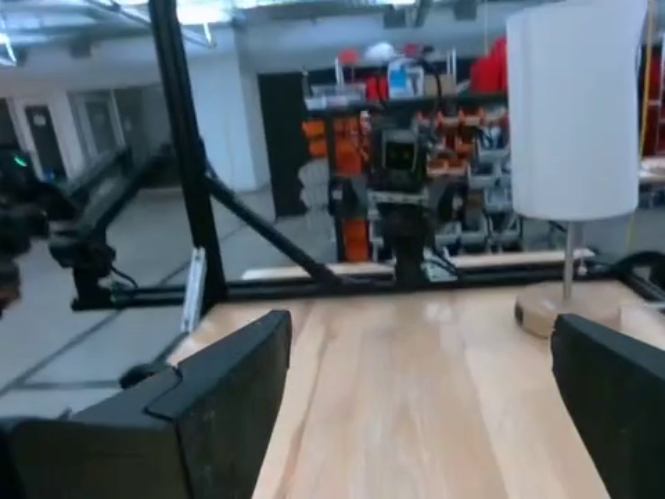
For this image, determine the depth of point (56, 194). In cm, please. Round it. Point (56, 194) is at a depth of 81 centimeters.
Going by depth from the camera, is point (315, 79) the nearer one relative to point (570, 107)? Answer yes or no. no
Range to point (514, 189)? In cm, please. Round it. Seen from the camera, point (514, 189) lies at a depth of 58 centimeters.
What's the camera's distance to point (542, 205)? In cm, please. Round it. The photo places point (542, 205) at a depth of 53 centimeters.
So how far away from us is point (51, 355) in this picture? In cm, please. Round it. From the look of it, point (51, 355) is 268 centimeters from the camera.
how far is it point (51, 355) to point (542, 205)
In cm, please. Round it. Straight-line distance, point (51, 355) to point (542, 205): 291 centimeters.
